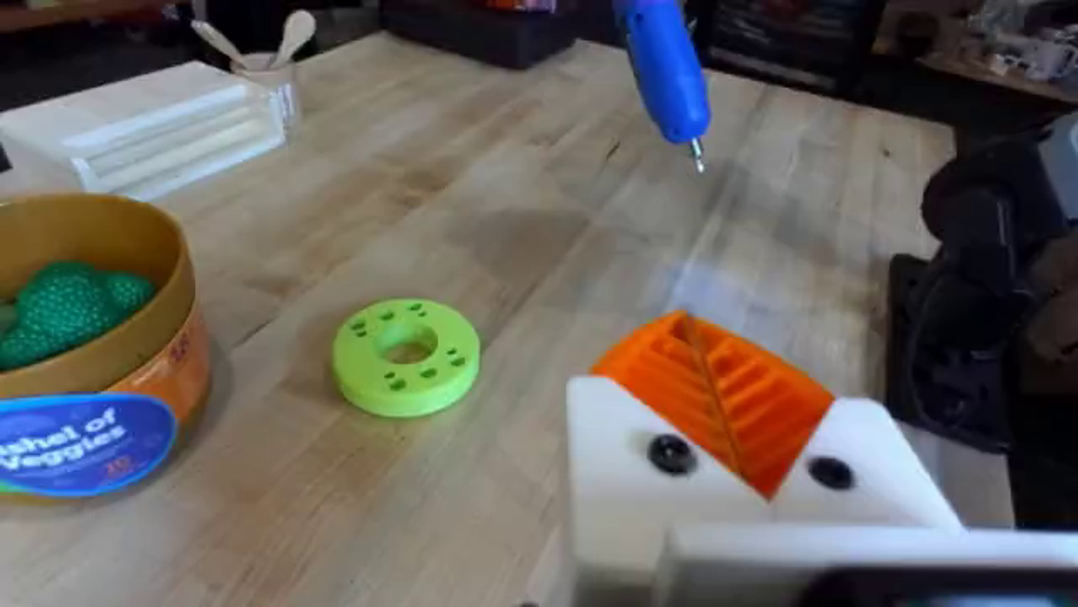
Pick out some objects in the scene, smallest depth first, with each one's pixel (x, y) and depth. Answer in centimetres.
green mesh ball: [66, 306], 25.6 cm
brown plastic bucket: [160, 351], 27.6 cm
lime green plastic ring: [398, 356], 37.8 cm
wooden spoon: [206, 31], 55.6 cm
wooden spoon: [300, 26], 59.0 cm
clear plastic cup: [282, 83], 60.2 cm
black box: [496, 37], 79.7 cm

